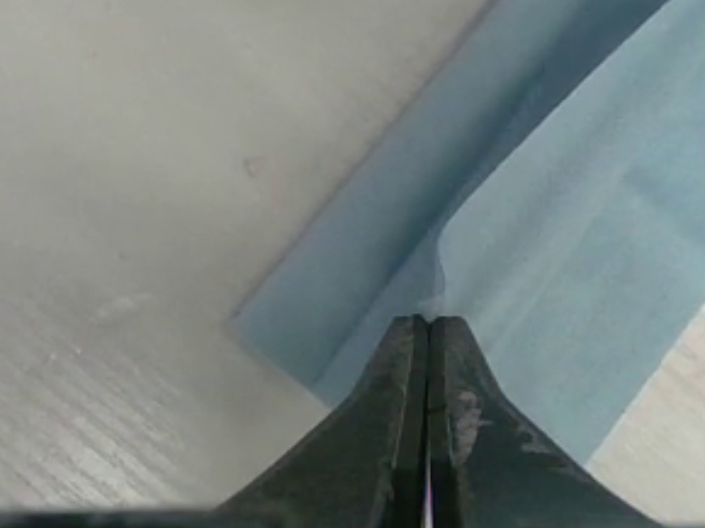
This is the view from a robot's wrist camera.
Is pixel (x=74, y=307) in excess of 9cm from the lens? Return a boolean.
True
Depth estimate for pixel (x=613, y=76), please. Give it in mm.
Approximately 174mm.
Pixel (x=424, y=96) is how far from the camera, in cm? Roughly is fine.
Approximately 17cm.
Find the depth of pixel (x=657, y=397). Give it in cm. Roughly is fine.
Approximately 18cm.
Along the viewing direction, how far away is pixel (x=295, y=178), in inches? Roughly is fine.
Approximately 7in.
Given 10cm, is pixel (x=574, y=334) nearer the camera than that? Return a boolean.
False
